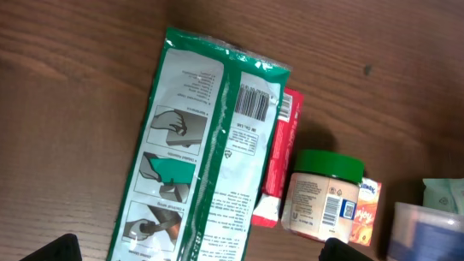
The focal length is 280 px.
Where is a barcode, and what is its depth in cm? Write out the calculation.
Location: (251, 102)
Opposite edges: (248, 115), (257, 89)
Size in the image = √((257 − 248)² + (115 − 89)²) = 28 px
Actual size ≈ 2.9 cm
Depth = focal length × actual size ÷ size in the image = 280 × 2.9 ÷ 28 = 29.0 cm
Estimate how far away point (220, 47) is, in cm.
28.8
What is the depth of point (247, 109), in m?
0.287
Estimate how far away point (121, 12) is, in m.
0.274
